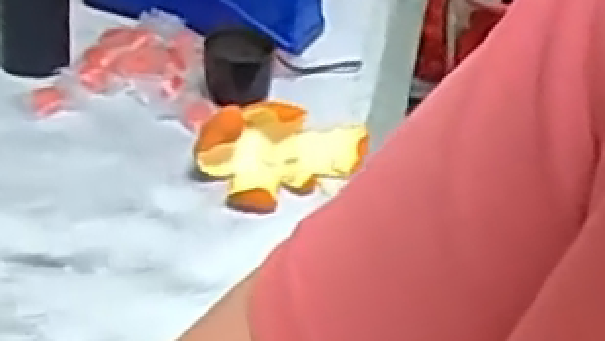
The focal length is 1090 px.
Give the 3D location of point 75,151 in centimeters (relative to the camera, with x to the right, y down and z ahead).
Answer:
(-15.3, -1.2, 72.8)

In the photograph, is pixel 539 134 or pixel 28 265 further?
pixel 28 265

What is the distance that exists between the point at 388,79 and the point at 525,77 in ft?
2.215

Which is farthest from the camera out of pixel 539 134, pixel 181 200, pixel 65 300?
pixel 181 200

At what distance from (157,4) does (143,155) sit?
0.207m

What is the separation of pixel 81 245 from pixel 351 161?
19.4cm

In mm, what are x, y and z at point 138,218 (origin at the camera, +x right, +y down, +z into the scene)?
(-103, 30, 680)

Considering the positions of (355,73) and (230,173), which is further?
(355,73)

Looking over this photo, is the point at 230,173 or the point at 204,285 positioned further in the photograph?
the point at 230,173

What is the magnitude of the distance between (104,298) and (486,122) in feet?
1.344

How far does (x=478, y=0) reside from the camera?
0.929 m

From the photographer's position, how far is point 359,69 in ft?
2.911

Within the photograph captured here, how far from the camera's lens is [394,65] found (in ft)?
3.035

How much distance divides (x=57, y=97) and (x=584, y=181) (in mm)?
603

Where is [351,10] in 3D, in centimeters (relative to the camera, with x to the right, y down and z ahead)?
(4.3, -14.0, 95.5)

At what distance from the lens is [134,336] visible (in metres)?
0.592

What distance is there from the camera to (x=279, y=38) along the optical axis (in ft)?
2.882

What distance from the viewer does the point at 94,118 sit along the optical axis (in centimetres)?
77.0

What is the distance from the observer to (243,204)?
0.692m

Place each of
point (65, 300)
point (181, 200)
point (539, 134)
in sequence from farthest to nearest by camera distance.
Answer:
point (181, 200) > point (65, 300) > point (539, 134)

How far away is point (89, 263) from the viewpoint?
0.641 metres

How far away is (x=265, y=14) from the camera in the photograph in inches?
33.97

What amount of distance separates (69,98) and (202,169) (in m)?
0.133
